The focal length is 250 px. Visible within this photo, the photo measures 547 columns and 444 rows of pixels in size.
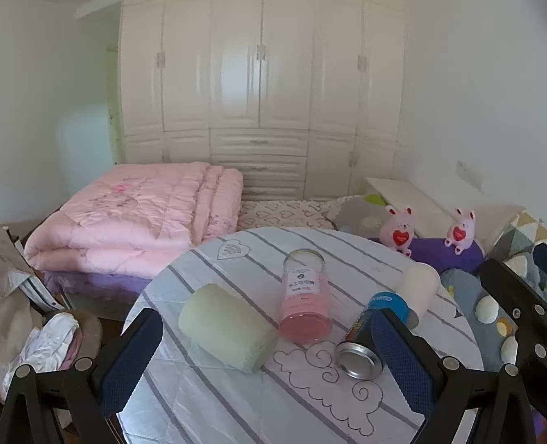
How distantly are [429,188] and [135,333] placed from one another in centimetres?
185.8

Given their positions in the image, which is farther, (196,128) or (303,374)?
(196,128)

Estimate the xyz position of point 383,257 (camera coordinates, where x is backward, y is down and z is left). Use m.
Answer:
(-0.482, 0.070, -0.228)

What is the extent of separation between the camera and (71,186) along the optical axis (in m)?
2.193

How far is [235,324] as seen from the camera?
258mm

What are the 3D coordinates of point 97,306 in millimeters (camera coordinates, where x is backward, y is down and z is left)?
(-960, 400, 857)

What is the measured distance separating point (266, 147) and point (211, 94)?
24.68 inches

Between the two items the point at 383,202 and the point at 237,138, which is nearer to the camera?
the point at 383,202

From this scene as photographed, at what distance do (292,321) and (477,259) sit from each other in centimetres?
90.3

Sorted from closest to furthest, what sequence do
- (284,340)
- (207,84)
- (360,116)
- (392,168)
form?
(284,340), (207,84), (360,116), (392,168)

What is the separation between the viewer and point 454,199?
1243mm

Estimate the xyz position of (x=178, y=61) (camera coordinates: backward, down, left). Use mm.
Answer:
(-1604, -1290, 737)

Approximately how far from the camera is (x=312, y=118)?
6.191 feet

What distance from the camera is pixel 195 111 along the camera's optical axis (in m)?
1.820

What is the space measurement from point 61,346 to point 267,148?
1.882 m

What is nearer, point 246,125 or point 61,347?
point 61,347

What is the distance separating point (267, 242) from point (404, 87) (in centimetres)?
200.5

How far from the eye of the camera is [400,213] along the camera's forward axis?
0.724 metres

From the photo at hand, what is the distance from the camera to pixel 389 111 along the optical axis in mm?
1838

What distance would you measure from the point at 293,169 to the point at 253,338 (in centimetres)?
192.4

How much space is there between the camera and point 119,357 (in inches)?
2.48

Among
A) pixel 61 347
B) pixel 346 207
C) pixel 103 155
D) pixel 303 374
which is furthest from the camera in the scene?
pixel 103 155

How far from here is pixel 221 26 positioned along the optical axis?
1494mm
